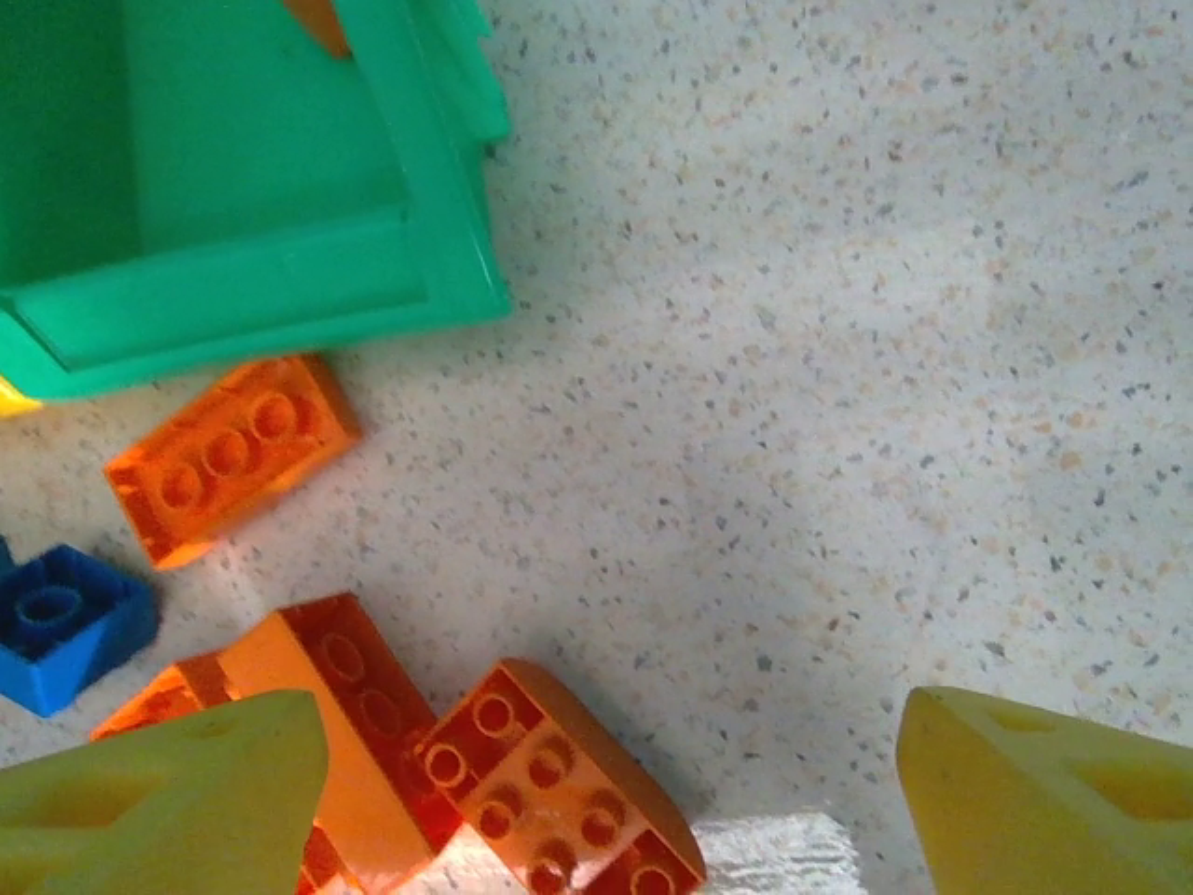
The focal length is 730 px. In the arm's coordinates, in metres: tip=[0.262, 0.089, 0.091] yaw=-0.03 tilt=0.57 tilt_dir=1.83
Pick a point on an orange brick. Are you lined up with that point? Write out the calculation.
Orange brick: pixel (274, 420)
Going straight down, the gripper lands at: (670, 627)
Offset right in the picture ~ -0.101 m
Offset up in the picture ~ 0.052 m
Picture right, in the arm's axes = (cos(yaw), sin(yaw)) = (cos(-0.03), sin(-0.03)) = (1.000, -0.030)
Picture up, in the arm's axes = (-sin(yaw), cos(yaw)) = (0.030, 1.000)
Move = offset right * picture right + offset up * picture up = -0.101 * (1.000, -0.030) + 0.052 * (0.030, 1.000) = (-0.099, 0.055) m
Target = tip + move = (0.262, 0.089) + (-0.099, 0.055) = (0.163, 0.144) m
Distance to move = sqrt((-0.099)**2 + 0.055**2) = 0.113 m
Lined up (within 0.02 m)? 0.113 >= 0.02, so no
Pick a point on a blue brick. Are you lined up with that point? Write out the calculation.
Blue brick: pixel (77, 616)
Going straight down, the gripper lands at: (670, 627)
Offset right in the picture ~ -0.147 m
Offset up in the picture ~ 0.004 m
Picture right, in the arm's axes = (cos(yaw), sin(yaw)) = (cos(-0.03), sin(-0.03)) = (1.000, -0.030)
Picture up, in the arm's axes = (-sin(yaw), cos(yaw)) = (0.030, 1.000)
Move = offset right * picture right + offset up * picture up = -0.147 * (1.000, -0.030) + 0.004 * (0.030, 1.000) = (-0.147, 0.008) m
Target = tip + move = (0.262, 0.089) + (-0.147, 0.008) = (0.115, 0.097) m
Distance to move = sqrt((-0.147)**2 + 0.008**2) = 0.147 m
Lined up (within 0.02 m)? 0.147 >= 0.02, so no
